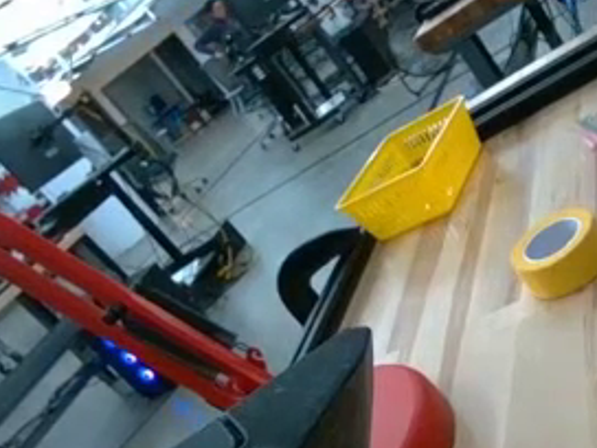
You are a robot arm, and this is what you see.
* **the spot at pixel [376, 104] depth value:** 201.0 inches.
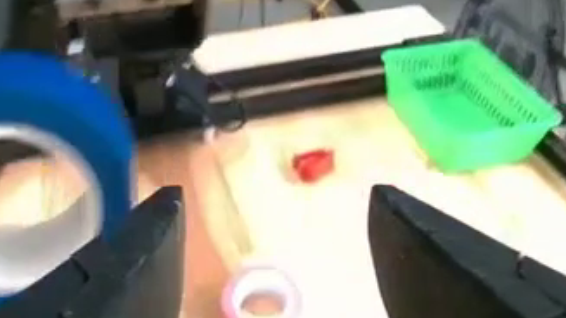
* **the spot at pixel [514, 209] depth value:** 20.9 inches.
